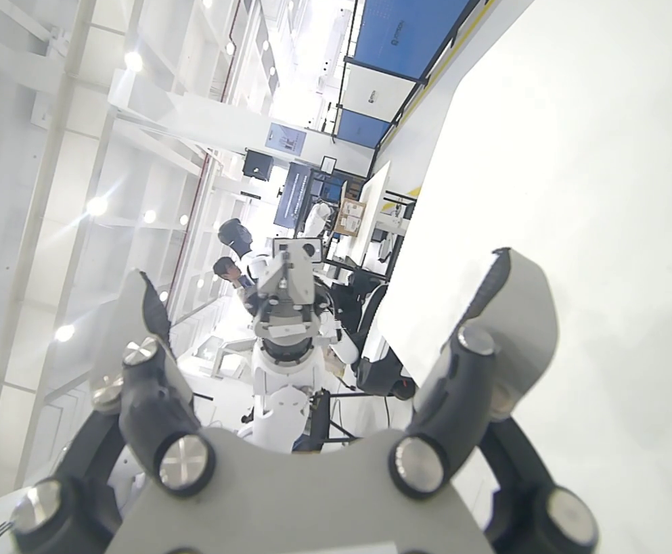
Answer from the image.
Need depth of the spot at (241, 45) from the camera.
The spot at (241, 45) sits about 4.19 meters away.
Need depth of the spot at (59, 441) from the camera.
The spot at (59, 441) sits about 3.43 meters away.
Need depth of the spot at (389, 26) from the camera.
The spot at (389, 26) sits about 2.66 meters away.
